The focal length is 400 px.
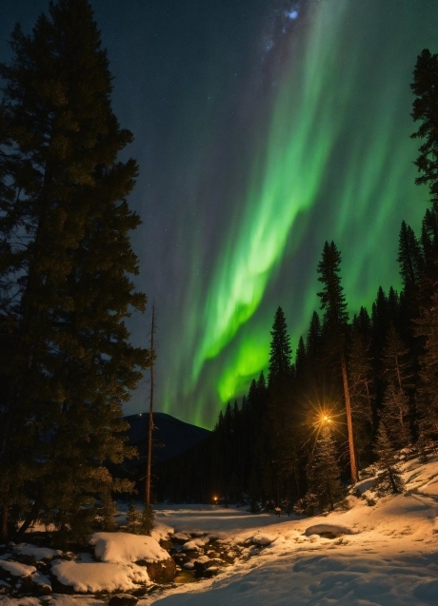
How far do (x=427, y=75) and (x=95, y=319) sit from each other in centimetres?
1719

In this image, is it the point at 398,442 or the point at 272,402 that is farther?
the point at 272,402

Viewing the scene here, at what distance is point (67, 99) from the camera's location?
15.8 metres

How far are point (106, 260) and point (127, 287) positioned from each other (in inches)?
62.7

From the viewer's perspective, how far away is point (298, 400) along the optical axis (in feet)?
170

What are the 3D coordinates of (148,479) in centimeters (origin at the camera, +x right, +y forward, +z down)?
(-434, 2434, 1088)

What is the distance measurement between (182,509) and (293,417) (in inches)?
665

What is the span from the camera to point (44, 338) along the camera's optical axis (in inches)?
569

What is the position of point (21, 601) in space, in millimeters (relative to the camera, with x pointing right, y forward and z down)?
(-5285, 10587, 8013)

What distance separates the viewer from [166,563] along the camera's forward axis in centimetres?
1607

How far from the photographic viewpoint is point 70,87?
1678 centimetres

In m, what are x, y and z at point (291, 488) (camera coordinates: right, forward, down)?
(9.27, 50.23, 23.69)

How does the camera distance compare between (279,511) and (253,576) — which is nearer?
(253,576)

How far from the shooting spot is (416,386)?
1481 inches

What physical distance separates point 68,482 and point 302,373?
2083 inches

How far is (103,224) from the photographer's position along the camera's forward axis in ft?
58.1

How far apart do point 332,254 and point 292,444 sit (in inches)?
866

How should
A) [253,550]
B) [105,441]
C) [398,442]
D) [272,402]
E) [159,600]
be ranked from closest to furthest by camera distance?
[159,600] < [105,441] < [253,550] < [398,442] < [272,402]

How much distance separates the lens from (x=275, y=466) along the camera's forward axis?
161 feet

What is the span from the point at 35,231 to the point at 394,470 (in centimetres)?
1772

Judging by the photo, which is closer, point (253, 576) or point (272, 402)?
point (253, 576)

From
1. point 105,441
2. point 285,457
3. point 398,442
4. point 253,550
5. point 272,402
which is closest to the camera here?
point 105,441

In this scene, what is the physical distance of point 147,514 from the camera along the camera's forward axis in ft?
66.9
